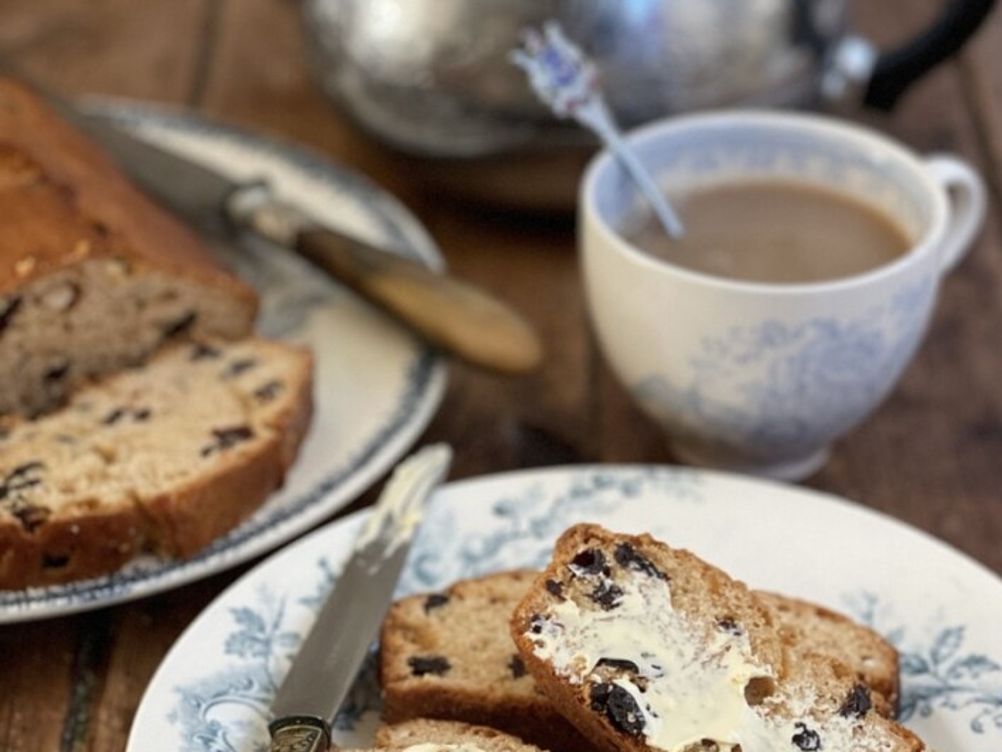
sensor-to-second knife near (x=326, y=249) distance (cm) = 77.8
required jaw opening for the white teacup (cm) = 9.9
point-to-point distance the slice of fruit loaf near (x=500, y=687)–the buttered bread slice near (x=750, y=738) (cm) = 7.0
